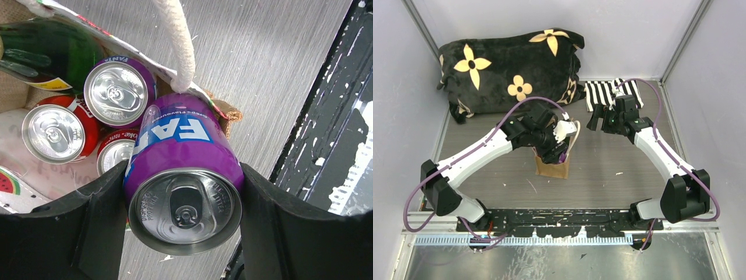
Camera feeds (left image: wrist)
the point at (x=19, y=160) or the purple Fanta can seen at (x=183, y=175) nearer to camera The purple Fanta can seen at (x=183, y=175).
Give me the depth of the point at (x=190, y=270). 38 centimeters.
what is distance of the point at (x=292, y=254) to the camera 7 centimeters.
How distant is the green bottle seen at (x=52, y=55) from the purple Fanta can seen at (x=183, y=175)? 16 centimeters.
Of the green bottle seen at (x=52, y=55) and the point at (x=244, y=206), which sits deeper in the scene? The green bottle seen at (x=52, y=55).
